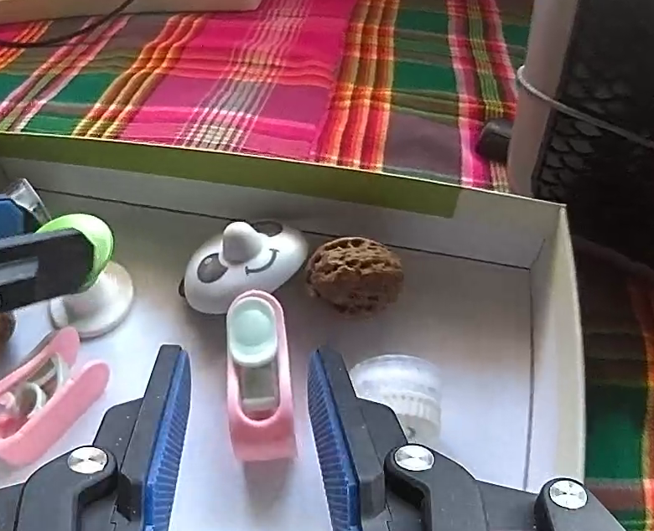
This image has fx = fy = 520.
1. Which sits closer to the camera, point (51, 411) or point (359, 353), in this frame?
Point (51, 411) is the nearer one.
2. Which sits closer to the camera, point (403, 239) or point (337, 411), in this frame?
Point (337, 411) is the nearer one.
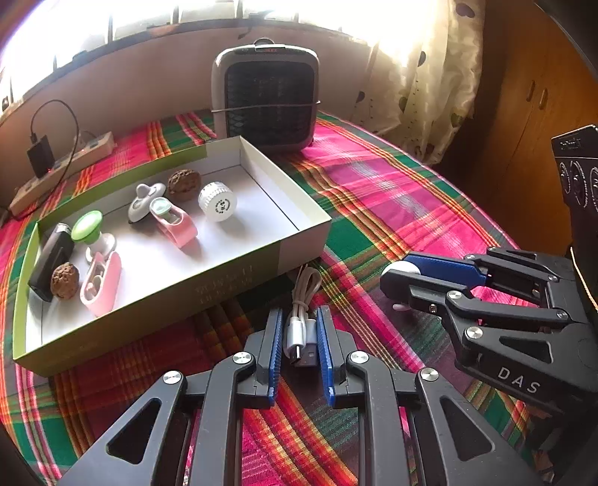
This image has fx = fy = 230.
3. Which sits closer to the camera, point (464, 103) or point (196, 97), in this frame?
Point (196, 97) is the nearer one.
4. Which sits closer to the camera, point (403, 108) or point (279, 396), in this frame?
Point (279, 396) is the nearer one.
